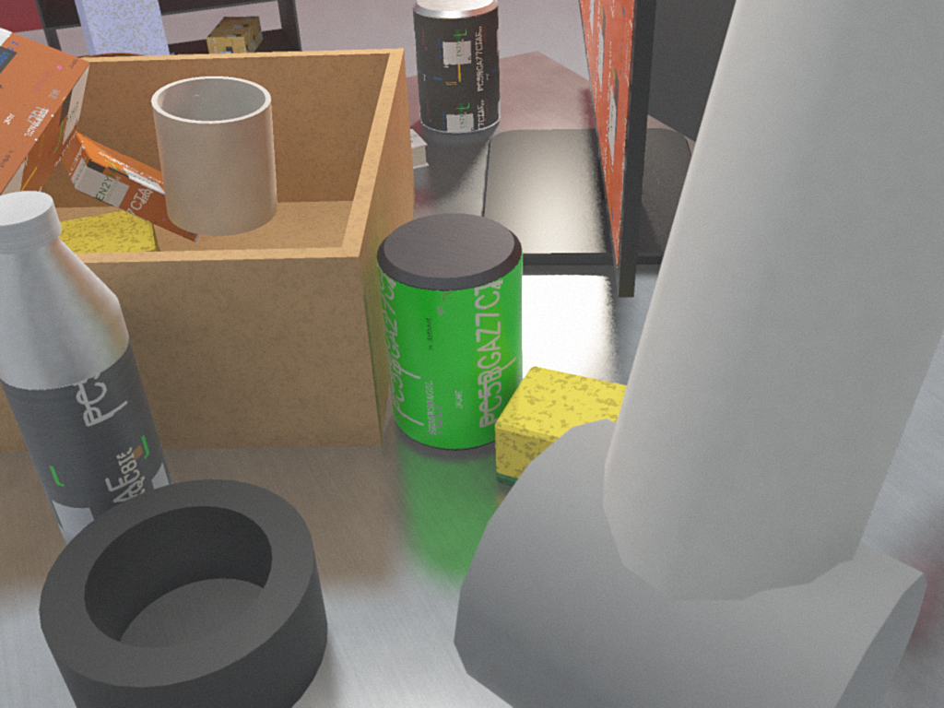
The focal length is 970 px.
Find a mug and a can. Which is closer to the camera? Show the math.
Mug: at (217, 155), depth ≈ 58.9 cm
Can: at (457, 64), depth ≈ 83.0 cm
Comparison: 58.9 < 83.0
Closer to the camera: mug
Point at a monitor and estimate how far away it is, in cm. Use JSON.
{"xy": [565, 167], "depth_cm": 78.7}
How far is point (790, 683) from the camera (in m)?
0.205
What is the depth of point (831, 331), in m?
0.196
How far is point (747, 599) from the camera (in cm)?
21.7
